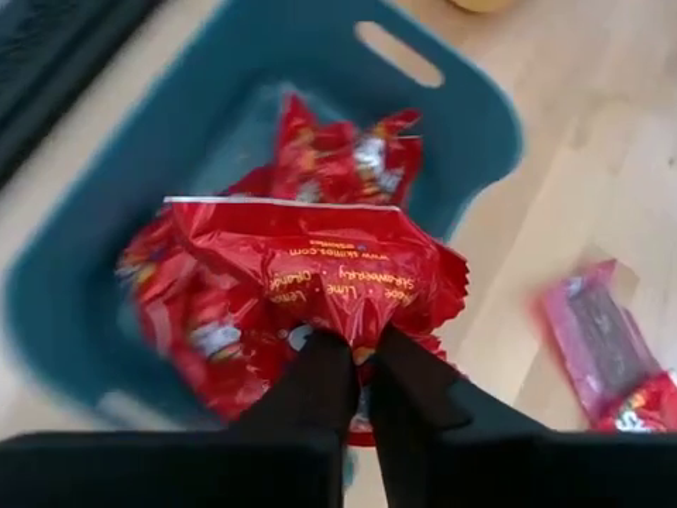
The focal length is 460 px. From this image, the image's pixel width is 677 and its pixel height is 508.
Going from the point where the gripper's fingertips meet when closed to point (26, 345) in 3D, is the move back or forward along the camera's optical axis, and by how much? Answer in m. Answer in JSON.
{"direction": "forward", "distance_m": 0.038}

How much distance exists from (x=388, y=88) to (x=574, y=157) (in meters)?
0.155

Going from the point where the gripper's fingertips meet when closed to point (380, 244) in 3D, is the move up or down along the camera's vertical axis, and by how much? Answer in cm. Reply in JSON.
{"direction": "up", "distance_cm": 2.2}

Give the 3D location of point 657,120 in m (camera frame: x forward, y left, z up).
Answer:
(0.337, -0.231, 0.097)

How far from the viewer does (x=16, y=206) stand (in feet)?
0.725

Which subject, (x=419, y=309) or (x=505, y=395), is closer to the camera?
(x=419, y=309)

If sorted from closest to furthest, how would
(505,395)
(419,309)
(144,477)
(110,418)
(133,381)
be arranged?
(144,477) < (419,309) < (110,418) < (133,381) < (505,395)

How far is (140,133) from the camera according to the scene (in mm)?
175

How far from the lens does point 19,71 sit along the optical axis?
0.217 m

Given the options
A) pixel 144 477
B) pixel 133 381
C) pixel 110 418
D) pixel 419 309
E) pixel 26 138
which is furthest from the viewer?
pixel 26 138

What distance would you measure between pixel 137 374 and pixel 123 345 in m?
0.022

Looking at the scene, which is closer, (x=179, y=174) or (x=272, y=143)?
(x=179, y=174)

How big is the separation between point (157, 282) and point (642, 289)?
0.306 meters

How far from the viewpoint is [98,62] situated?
23.5 cm

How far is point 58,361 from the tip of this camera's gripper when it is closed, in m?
0.115

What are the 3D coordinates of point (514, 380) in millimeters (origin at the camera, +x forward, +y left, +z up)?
(278, -106, -76)

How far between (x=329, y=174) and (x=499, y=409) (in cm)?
17.5

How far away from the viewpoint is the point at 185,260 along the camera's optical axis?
0.631 feet

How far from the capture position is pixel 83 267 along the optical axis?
183 mm

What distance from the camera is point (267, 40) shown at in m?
0.225

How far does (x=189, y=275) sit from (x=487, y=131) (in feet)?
0.504

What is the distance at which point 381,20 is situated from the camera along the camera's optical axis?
208 mm

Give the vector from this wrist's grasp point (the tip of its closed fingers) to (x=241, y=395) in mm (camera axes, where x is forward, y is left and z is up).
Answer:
(105, 52, -47)

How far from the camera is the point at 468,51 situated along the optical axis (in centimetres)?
30.5

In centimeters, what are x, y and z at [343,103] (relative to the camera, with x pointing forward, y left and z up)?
(26.5, -0.3, 8.7)

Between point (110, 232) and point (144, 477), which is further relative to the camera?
point (110, 232)

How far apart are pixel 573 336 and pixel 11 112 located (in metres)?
0.336
